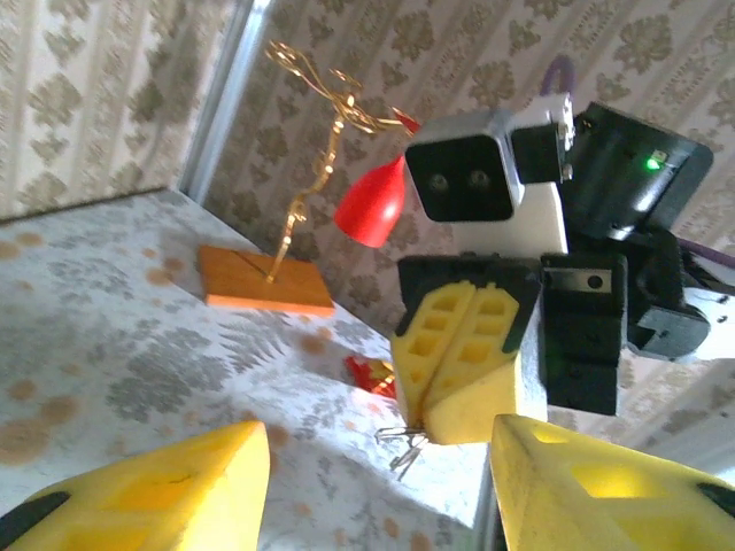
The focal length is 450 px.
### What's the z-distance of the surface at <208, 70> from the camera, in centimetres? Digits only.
75.5

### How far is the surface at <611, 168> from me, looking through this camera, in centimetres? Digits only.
22.9

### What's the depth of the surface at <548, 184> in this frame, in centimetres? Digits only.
18.3

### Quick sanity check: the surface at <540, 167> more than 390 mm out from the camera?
no

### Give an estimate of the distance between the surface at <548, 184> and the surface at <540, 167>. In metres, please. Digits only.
0.010

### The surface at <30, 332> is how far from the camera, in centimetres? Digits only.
47.2

